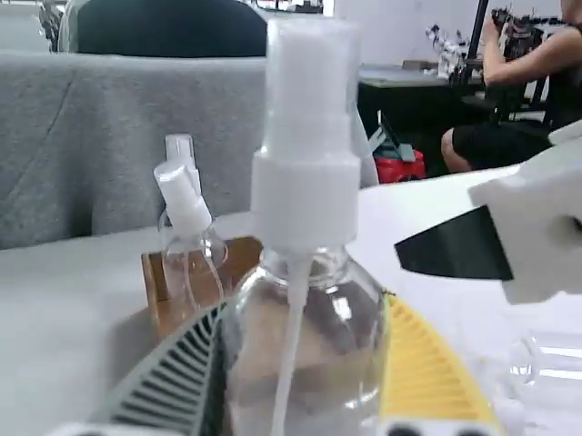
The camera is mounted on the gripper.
[request] For this image, determine the depth of pixel (292, 272). In centimeters, please.
[reply] Maybe 8.9 cm.
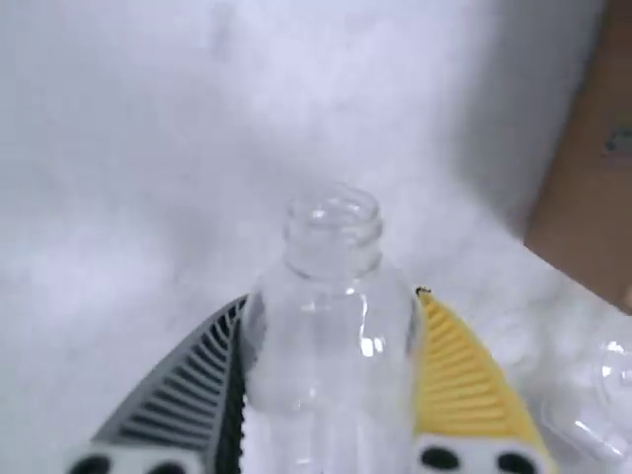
[request] For this image, determine the depth of pixel (188, 96). In centimeters, please.
[reply] Maybe 13.6 cm.
